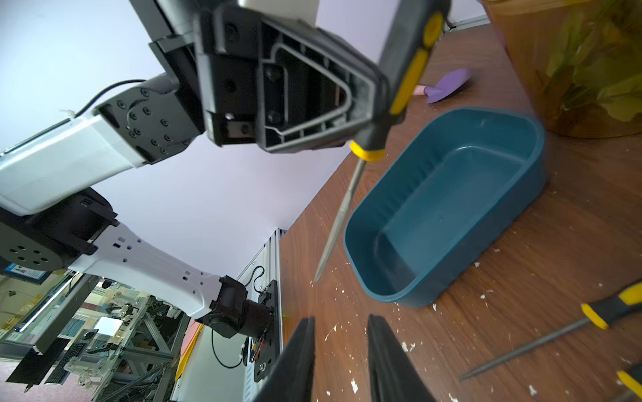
how far to the dark teal storage box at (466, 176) from the fingertips
[cm] Just the number.

30.2

